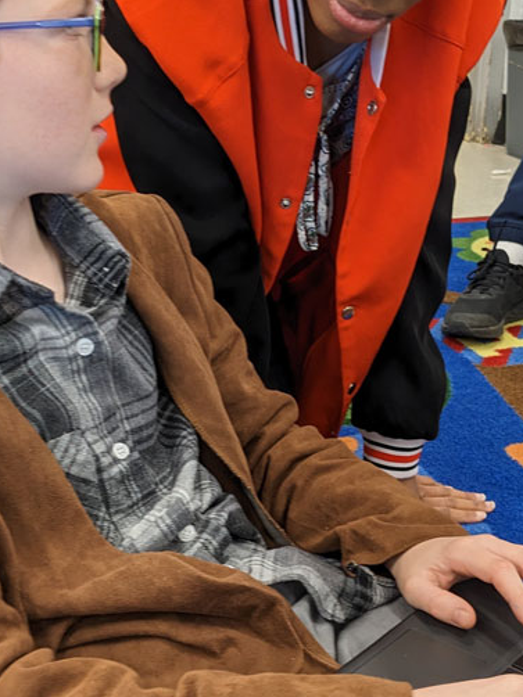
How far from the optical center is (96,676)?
62 cm

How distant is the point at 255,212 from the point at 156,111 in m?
0.15

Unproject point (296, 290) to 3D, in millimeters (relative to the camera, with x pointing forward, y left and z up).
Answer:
(1325, -40, 68)

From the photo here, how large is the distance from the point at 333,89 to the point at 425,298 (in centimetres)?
28

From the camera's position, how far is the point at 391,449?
4.46 feet

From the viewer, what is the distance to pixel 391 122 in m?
1.18

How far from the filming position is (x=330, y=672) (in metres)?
0.74

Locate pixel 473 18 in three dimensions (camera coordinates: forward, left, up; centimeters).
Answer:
(121, -23, 35)

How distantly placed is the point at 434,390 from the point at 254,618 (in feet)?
2.10

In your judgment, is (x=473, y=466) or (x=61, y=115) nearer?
(x=61, y=115)

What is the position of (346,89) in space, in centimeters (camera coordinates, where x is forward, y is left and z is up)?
(121, -9, 28)

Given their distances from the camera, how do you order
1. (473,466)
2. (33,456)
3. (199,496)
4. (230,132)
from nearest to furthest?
(33,456) < (199,496) < (230,132) < (473,466)

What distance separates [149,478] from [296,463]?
0.52ft

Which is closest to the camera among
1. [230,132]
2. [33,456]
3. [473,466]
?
[33,456]

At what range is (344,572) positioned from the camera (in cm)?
86

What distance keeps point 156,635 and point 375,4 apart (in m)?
0.57

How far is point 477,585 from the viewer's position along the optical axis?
2.70 feet

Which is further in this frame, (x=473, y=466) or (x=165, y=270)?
(x=473, y=466)

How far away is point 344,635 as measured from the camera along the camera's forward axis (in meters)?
0.81

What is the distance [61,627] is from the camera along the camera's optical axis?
0.70 metres

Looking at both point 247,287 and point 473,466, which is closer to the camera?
point 247,287

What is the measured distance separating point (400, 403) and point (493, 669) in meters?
0.59

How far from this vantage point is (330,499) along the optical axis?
89 cm
